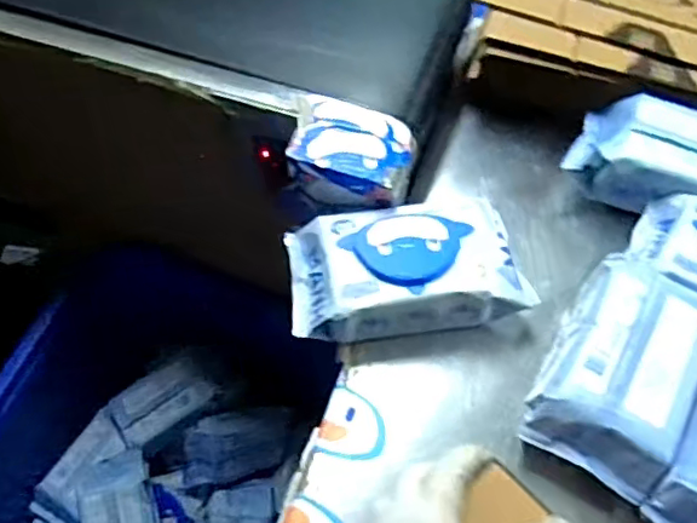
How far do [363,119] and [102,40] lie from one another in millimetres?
309

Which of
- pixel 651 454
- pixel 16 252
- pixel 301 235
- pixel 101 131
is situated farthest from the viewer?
pixel 16 252

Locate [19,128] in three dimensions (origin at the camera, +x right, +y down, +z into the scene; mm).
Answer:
(-589, -238, 1237)

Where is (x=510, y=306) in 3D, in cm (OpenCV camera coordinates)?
(14.9, 4.2, 63.8)

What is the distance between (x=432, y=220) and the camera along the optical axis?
643mm

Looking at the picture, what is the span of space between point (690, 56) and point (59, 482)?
1.06 meters

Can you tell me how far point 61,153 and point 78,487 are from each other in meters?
0.59

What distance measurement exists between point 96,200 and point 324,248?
789mm

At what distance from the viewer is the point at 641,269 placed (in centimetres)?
62.1

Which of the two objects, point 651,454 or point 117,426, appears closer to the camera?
point 651,454

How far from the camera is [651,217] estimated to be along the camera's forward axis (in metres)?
0.69

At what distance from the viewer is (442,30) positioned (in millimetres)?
752

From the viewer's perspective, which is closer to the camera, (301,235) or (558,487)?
(558,487)

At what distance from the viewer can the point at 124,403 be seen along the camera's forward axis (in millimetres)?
1146

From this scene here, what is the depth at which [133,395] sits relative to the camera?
3.763 ft

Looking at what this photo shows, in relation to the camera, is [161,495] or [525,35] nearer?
[525,35]

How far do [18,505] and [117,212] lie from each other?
1.734 ft

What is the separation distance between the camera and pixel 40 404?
1.13m

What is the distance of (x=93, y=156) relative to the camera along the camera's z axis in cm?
126.4

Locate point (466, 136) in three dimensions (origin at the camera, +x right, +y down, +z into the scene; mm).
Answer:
(133, -142, 780)

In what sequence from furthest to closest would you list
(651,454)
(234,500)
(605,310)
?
(234,500)
(605,310)
(651,454)

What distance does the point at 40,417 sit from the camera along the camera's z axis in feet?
3.72

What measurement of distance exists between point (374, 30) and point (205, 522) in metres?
0.82
